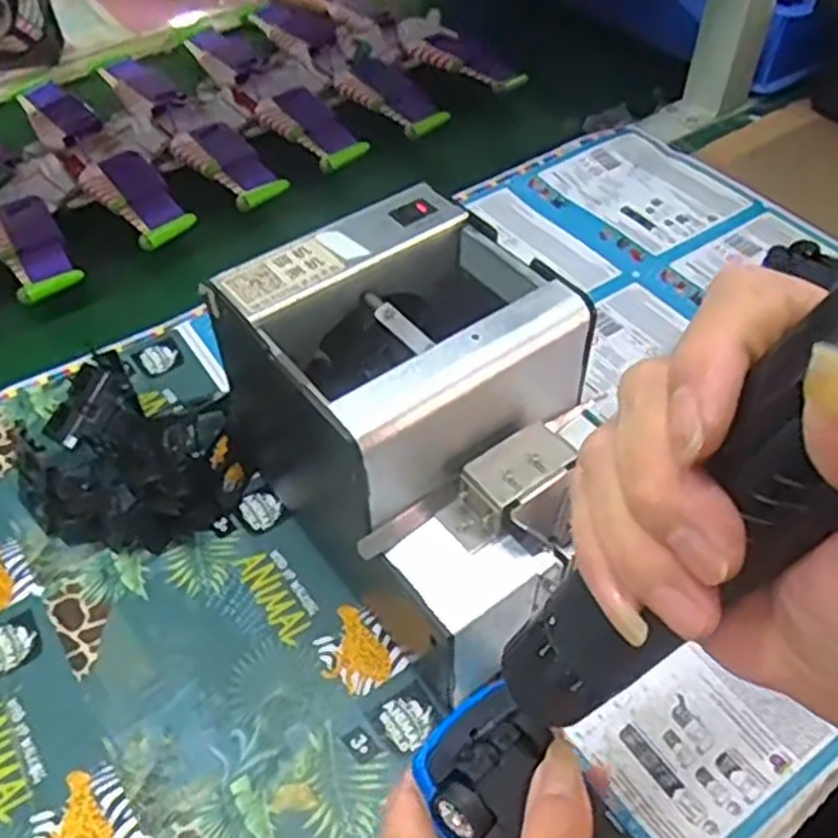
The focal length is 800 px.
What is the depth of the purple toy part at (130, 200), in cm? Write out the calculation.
Opposite edges: (99, 161), (177, 237)
Physical size ≈ 8.3 cm
Size in the image = sqrt((177 - 99)^2 + (237 - 161)^2) = 109 px
Distance from the camera = focal length * physical size / size in the image = 800 * 8.3 / 109 = 60.9 cm
